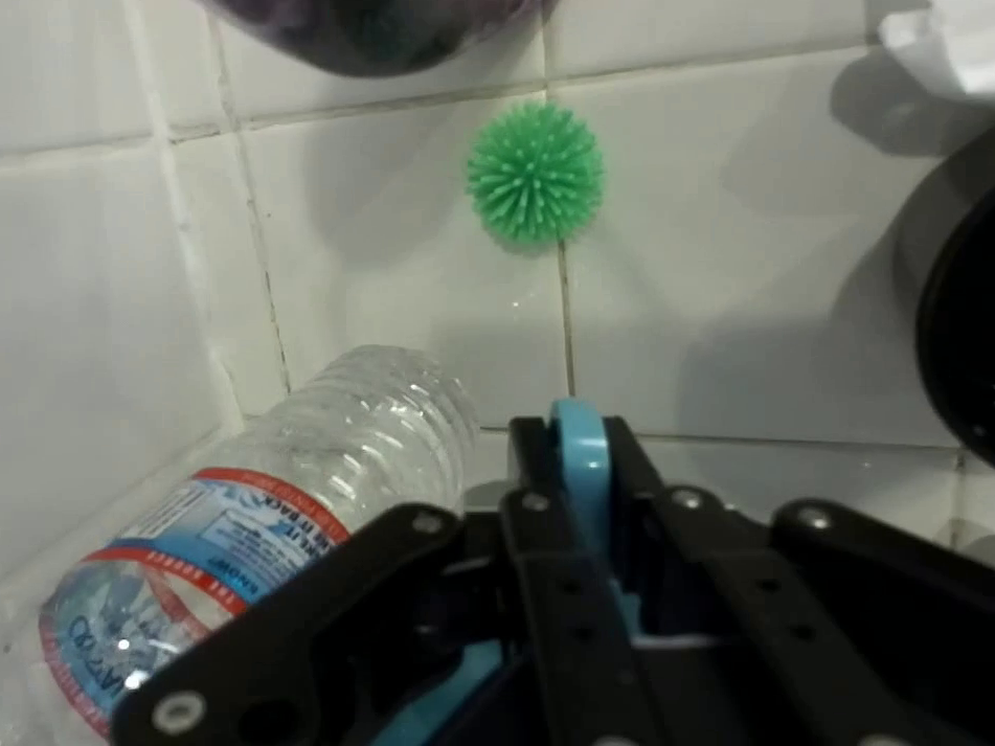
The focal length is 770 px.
Side to side, the width of the green spiked ball is about 39 millimeters.
In camera coordinates, the light-blue handle has a depth of 150 millimeters.
